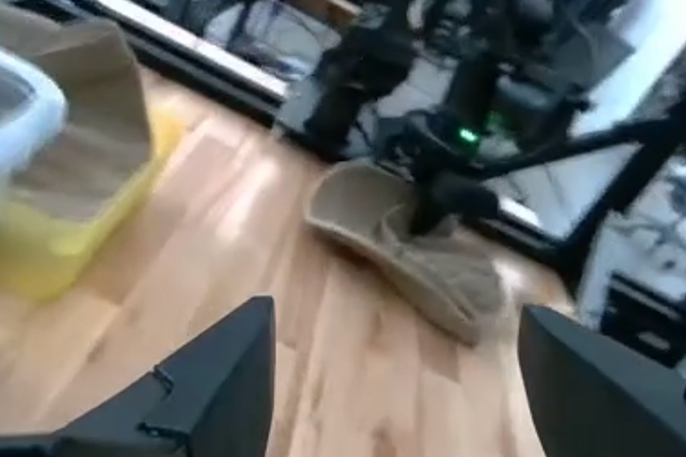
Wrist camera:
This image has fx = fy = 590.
In this image, is the yellow bin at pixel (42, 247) less than 60 cm from the tips of the fingers? Answer in JSON. Answer: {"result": true}
